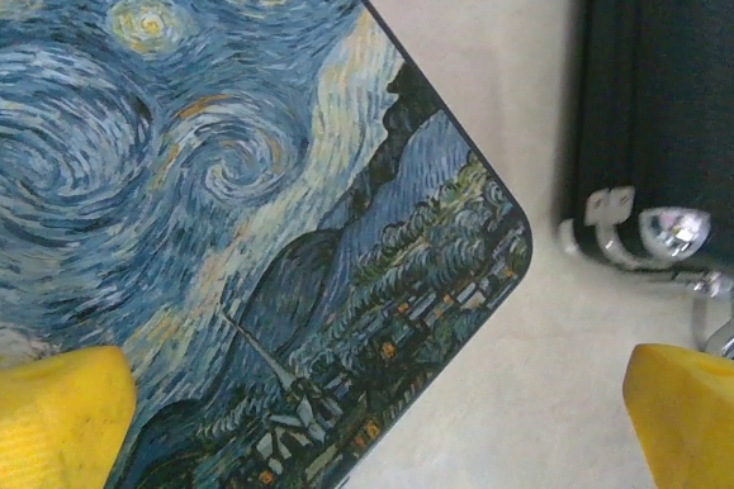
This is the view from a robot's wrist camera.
How far apart sideways are the gripper tips and the black case at (695, 70), and in what direction? Tell me briefly.
Probably 0.121 metres right.
How much higher or lower than the tool line is the black case at (695, 70), as seen by the wrist camera? Answer in a sentence.
Jog 0.031 metres up.
Tell me how much farther the gripper must advance to line up with the black case at (695, 70). Tell me briefly.
About 0.116 metres along the axis.
